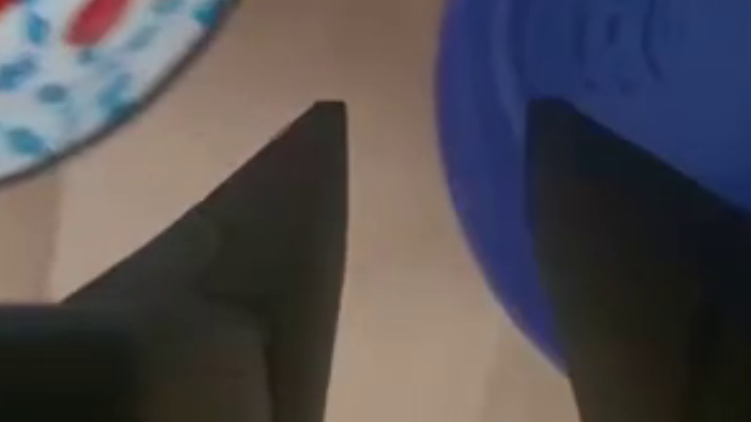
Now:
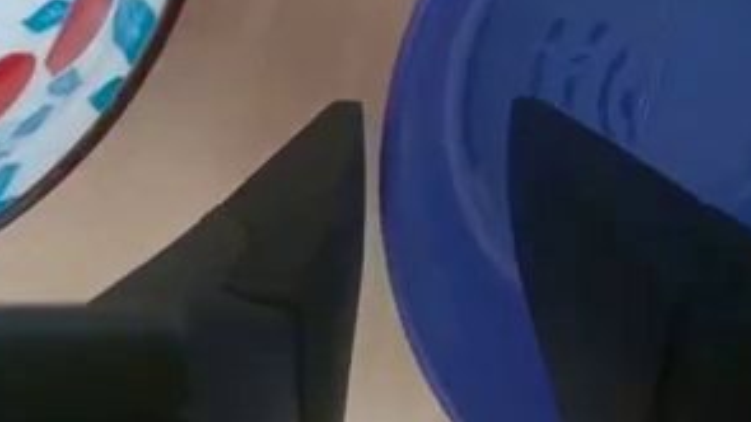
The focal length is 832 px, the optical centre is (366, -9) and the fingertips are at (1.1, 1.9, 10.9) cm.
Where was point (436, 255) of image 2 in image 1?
[490, 169]
